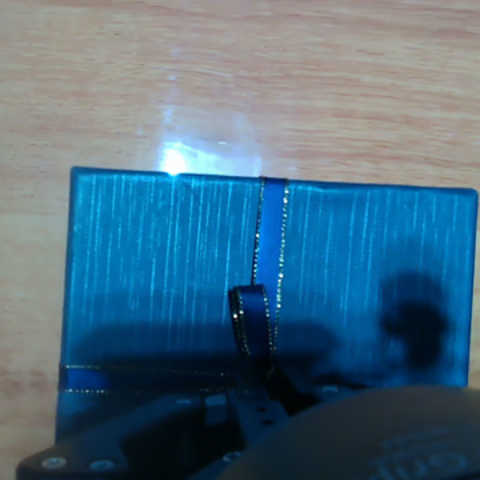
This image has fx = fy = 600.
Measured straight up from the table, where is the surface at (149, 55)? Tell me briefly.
Relative to the table, the height of the surface at (149, 55) is 0.0 inches.

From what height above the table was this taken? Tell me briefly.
The camera is 12.7 inches above the table.

